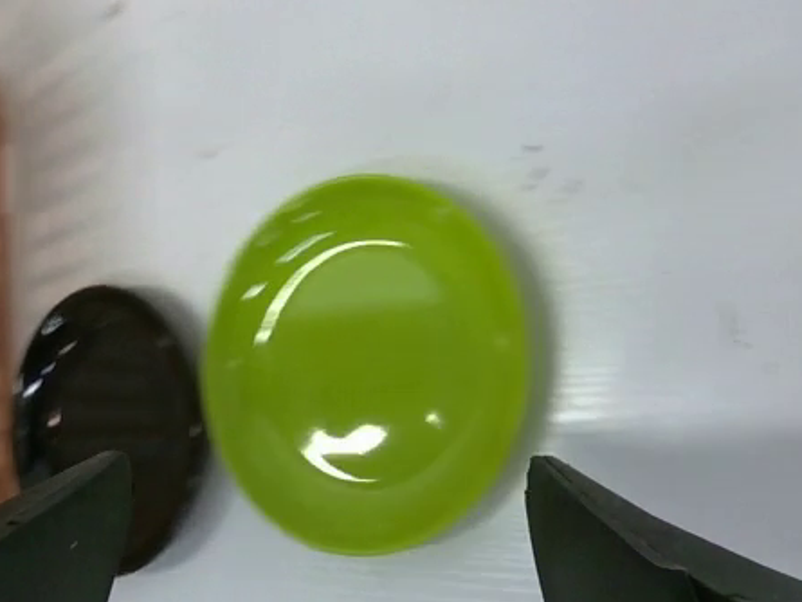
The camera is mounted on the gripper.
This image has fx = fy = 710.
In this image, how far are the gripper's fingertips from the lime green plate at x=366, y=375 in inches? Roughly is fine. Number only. 6
